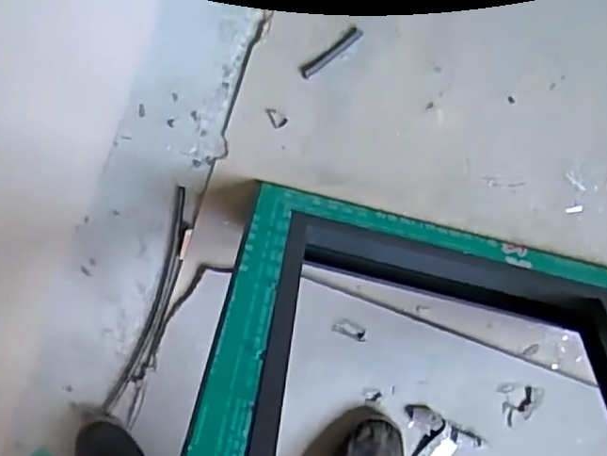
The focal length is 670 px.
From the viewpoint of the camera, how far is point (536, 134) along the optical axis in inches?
32.90

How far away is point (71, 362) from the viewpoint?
2.755 feet

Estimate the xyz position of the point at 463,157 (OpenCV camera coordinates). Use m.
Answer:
(0.196, -0.086, 0.832)

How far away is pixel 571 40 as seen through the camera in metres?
0.825

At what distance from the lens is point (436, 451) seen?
0.866 metres

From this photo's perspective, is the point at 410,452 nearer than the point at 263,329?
No

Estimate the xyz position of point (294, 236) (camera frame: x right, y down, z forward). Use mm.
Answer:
(-11, 9, 743)

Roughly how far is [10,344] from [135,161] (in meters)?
0.283

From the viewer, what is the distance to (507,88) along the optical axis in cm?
82.7

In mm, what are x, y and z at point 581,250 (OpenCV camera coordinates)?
(350, 28, 865)

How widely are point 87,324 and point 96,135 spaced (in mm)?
237

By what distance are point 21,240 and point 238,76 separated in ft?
1.116

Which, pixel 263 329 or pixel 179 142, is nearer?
pixel 263 329

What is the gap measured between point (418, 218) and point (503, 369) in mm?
226

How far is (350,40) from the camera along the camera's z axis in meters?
0.807

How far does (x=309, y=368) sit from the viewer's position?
837mm

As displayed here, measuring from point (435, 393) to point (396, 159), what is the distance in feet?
0.987

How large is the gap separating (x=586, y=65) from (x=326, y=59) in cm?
31.5

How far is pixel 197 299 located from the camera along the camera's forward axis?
829mm

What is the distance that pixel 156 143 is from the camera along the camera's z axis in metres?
0.818
